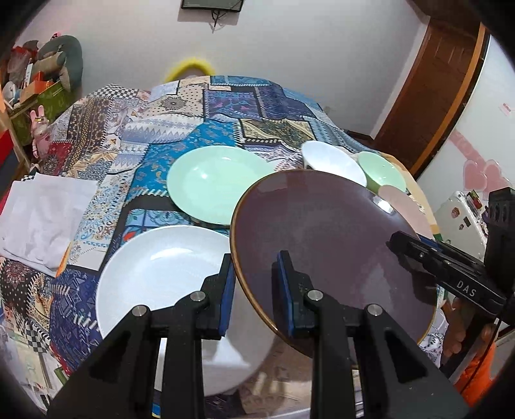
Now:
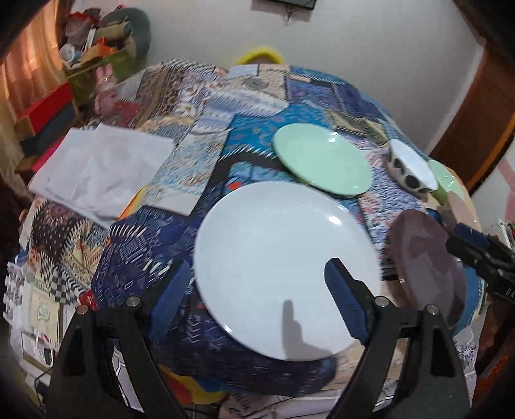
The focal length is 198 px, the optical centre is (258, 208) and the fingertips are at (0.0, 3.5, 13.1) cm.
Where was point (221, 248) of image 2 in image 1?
[115, 303]
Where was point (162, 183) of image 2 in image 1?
[80, 239]
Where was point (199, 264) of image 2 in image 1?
[99, 319]
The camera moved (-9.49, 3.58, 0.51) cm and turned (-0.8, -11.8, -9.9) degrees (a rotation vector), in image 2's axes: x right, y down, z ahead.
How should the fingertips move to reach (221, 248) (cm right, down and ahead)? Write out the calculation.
Match in image 1: (115, 303)
Lens distortion: too large to triangulate
Estimated depth ~ 17.2 cm
Right of the camera = (x - centre x) * depth / focal length = (221 - 258) * 17.2 / 198 = -3.2 cm
Down from the camera = (y - centre y) * depth / focal length = (248 - 208) * 17.2 / 198 = 3.5 cm
Offset = (right, down, depth) - fingertips = (-3.2, 3.5, 17.2) - (0.0, 3.5, 13.1) = (-3.2, 0.0, 4.1) cm
If I closed now, would that point be between the fingertips? no
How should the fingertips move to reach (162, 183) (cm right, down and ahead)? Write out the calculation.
Match in image 1: (80, 239)
Lens distortion: too large to triangulate
Estimated depth ~ 25.5 cm
Right of the camera ~ -13.4 cm
Down from the camera ~ -3.4 cm
Offset = (right, down, depth) - fingertips = (-13.4, -3.4, 25.5) - (0.0, 3.5, 13.1) = (-13.4, -6.9, 12.4) cm
If I closed now, would that point be between the fingertips? no
